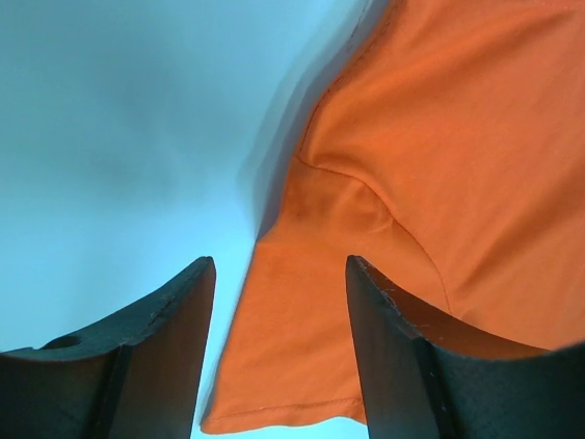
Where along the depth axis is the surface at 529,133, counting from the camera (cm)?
The camera is 21 centimeters from the surface at 529,133.
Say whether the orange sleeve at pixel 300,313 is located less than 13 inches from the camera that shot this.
Yes
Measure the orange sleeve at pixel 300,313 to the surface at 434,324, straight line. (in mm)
Approximately 138 millimeters.
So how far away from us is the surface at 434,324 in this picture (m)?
Looks like 0.09 meters.
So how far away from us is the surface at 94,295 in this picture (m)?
The camera is 0.18 meters from the surface at 94,295.
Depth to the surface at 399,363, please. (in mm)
About 86 millimeters.
